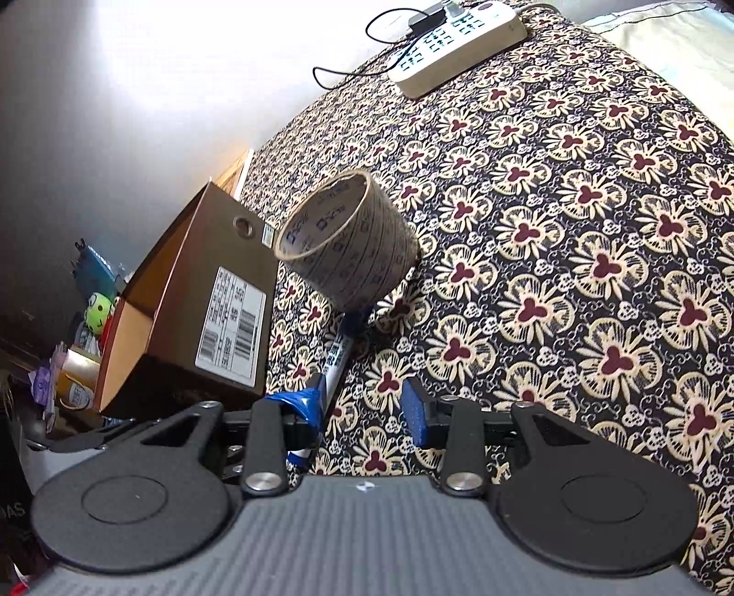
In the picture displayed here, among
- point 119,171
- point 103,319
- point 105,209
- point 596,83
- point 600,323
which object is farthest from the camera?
point 103,319

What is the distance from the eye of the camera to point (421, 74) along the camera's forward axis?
0.307m

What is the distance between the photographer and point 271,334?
1.062 feet

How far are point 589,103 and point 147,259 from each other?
53.8 centimetres

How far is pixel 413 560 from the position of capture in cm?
3.8

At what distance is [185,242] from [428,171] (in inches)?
8.69

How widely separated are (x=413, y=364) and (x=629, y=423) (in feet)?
0.427

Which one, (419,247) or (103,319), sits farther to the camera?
(103,319)

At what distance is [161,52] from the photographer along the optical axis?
0.435 metres

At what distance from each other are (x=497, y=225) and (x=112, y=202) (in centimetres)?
95.2

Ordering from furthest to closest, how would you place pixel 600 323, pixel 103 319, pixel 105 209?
pixel 103 319 → pixel 105 209 → pixel 600 323

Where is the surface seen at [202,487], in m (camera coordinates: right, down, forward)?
(-0.030, 0.034, 0.050)

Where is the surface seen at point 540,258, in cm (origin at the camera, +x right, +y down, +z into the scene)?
(9.9, -2.3, 17.7)

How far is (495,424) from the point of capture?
8.5 centimetres

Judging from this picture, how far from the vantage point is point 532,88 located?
227mm

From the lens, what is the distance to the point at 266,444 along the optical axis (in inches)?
2.75

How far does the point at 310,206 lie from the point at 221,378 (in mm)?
156

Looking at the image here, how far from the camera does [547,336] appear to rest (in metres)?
0.159

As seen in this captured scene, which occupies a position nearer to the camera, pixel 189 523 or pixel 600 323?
pixel 189 523

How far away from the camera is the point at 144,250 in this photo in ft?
2.851

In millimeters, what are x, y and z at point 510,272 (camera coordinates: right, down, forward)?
(84, -16, 187)

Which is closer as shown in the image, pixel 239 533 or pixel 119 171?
pixel 239 533

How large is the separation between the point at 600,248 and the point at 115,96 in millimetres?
840
